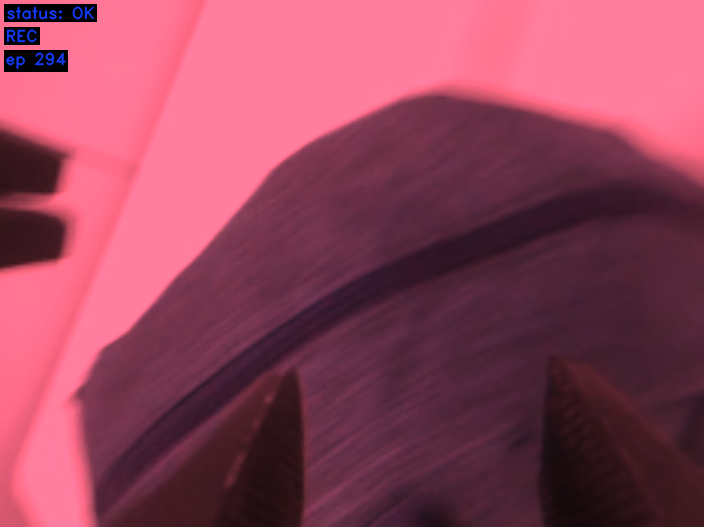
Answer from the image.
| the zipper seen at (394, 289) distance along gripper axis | 7.5 cm. |
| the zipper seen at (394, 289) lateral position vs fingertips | Left 0.5 cm. |
